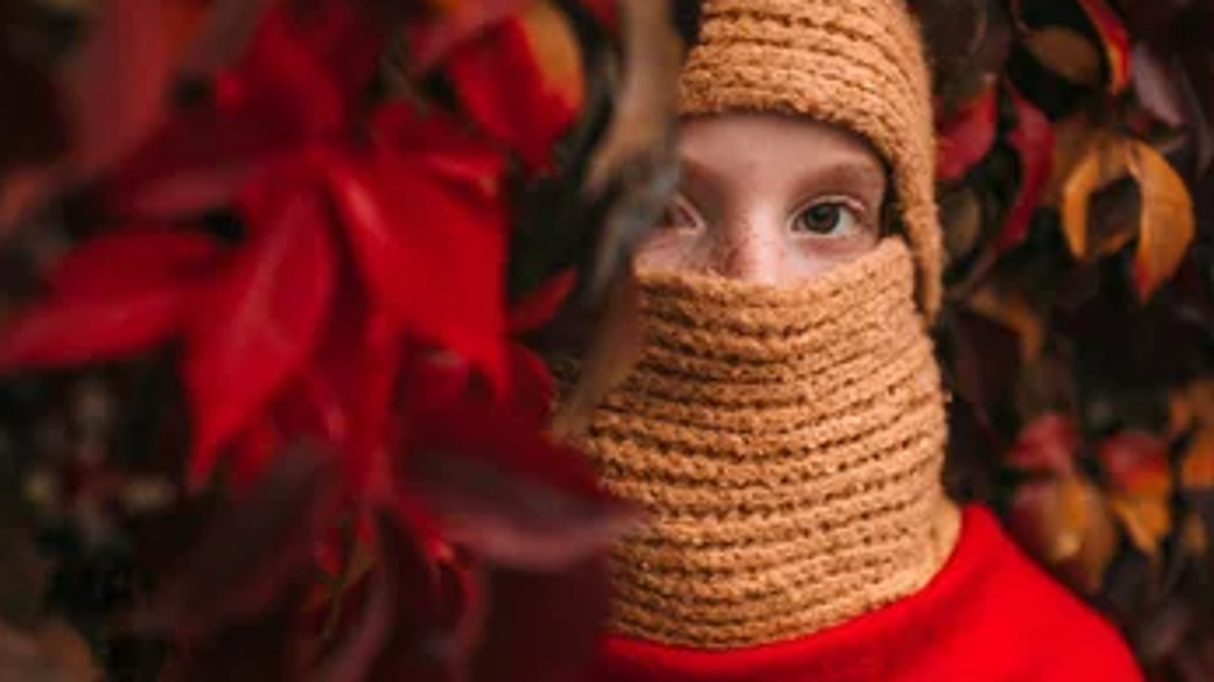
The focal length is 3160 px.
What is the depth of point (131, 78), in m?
0.83
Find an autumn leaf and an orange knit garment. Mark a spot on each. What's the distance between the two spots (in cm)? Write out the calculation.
Autumn leaf: at (257, 323), depth ≈ 89.8 cm
Orange knit garment: at (774, 452), depth ≈ 124.2 cm
Difference across the image ≈ 15.8 cm
Depth difference = 124.2 − 89.8 = 34.4 cm
Total distance = √(difference across the image² + depth difference²) = √(15.8² + 34.4²) = 37.9 cm
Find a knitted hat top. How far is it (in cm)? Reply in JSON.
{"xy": [827, 64], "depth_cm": 124.8}
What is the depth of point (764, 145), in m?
1.24
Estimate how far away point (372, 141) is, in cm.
93.8
